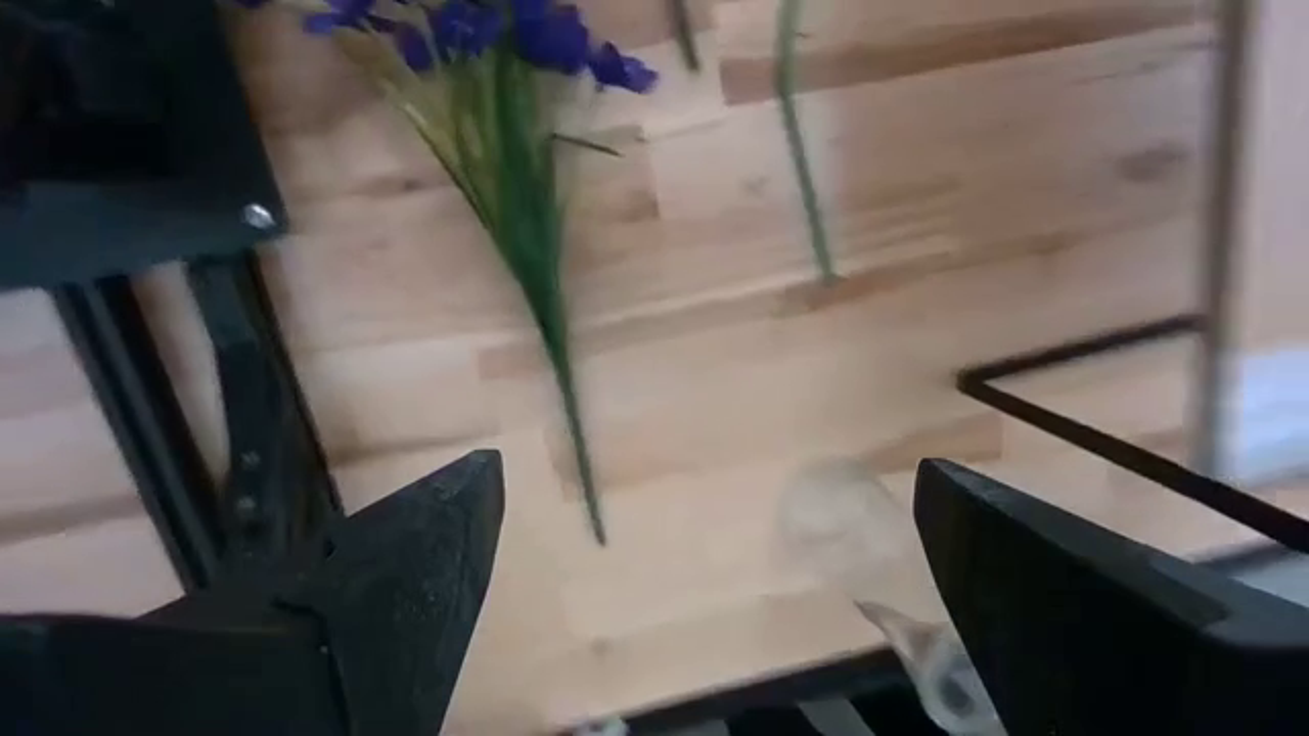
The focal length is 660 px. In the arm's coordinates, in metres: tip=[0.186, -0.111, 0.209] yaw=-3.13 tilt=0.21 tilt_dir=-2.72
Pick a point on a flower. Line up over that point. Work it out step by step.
Flower: at (620, 70)
Going straight down, the gripper lands at: (593, 295)
Error right in the picture ≈ 0.015 m
Error up in the picture ≈ 0.100 m
Picture right, in the arm's axes = (cos(yaw), sin(yaw)) = (cos(-3.13), sin(-3.13)) = (-1.000, -0.012)
Picture up, in the arm's axes = (-sin(yaw), cos(yaw)) = (0.012, -1.000)
Move = error right · picture right + error up · picture up = 0.015 · (-1.000, -0.012) + 0.100 · (0.012, -1.000) = (-0.014, -0.100) m
New position = tip + move = (0.186, -0.111) + (-0.014, -0.100) = (0.172, -0.211) m
Length of the move = √((-0.014)² + (-0.100)²) = 0.101 m
Lined up before moving (within 0.02 m)? 0.101 ≥ 0.02, so no
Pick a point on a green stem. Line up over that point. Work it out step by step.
Green stem: at (815, 211)
Going straight down, the gripper lands at: (593, 295)
Error right in the picture ≈ 0.107 m
Error up in the picture ≈ 0.039 m
Picture right, in the arm's axes = (cos(yaw), sin(yaw)) = (cos(-3.13), sin(-3.13)) = (-1.000, -0.012)
Picture up, in the arm's axes = (-sin(yaw), cos(yaw)) = (0.012, -1.000)
Move = error right · picture right + error up · picture up = 0.107 · (-1.000, -0.012) + 0.039 · (0.012, -1.000) = (-0.107, -0.040) m
New position = tip + move = (0.186, -0.111) + (-0.107, -0.040) = (0.079, -0.151) m
Length of the move = √((-0.107)² + (-0.040)²) = 0.114 m
Lined up before moving (within 0.02 m)? 0.114 ≥ 0.02, so no
